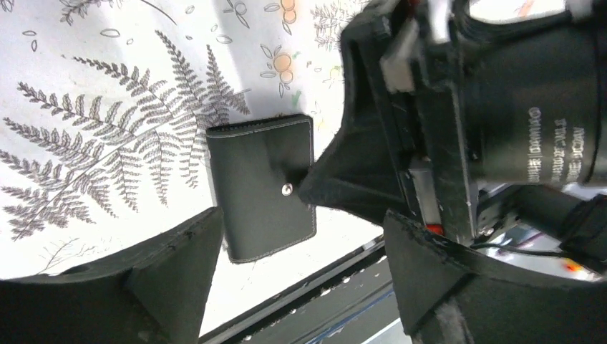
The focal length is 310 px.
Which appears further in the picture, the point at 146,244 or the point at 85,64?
the point at 85,64

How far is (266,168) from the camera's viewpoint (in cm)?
21.6

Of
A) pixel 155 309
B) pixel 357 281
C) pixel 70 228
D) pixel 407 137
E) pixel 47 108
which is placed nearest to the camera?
pixel 155 309

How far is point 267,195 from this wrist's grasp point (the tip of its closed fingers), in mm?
79

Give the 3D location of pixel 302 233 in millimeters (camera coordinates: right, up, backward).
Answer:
(-2, -48, -254)

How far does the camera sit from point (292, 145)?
219mm

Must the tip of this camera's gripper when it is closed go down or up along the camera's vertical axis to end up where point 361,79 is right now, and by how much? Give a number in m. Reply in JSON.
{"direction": "up", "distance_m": 0.053}

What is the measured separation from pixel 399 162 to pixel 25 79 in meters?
0.185

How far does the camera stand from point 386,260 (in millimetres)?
348

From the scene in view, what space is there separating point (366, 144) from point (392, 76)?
0.060 m

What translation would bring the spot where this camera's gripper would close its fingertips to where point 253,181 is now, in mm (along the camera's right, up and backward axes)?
(-34, 14, -65)

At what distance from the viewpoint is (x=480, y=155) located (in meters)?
0.102

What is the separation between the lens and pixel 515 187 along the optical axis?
16.16 inches

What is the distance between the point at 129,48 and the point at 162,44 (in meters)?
0.017

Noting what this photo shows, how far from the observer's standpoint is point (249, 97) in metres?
0.208

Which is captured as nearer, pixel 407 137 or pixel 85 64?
pixel 407 137

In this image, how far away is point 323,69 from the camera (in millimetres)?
226

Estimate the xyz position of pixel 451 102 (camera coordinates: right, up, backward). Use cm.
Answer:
(4.0, 2.0, -8.5)

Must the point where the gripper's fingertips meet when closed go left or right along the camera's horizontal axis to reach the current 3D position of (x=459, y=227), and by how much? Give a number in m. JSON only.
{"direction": "right", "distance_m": 0.061}

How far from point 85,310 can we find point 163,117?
15.2cm

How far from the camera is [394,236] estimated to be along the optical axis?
0.129 metres

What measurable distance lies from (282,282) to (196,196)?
0.406 ft

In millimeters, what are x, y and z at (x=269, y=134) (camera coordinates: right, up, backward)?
(-24, 27, -207)

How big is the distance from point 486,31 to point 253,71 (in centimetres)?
14.1

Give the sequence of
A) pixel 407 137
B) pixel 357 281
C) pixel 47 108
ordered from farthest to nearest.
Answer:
pixel 357 281 → pixel 47 108 → pixel 407 137

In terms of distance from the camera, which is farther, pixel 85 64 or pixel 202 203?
pixel 202 203

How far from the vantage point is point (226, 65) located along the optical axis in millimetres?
194
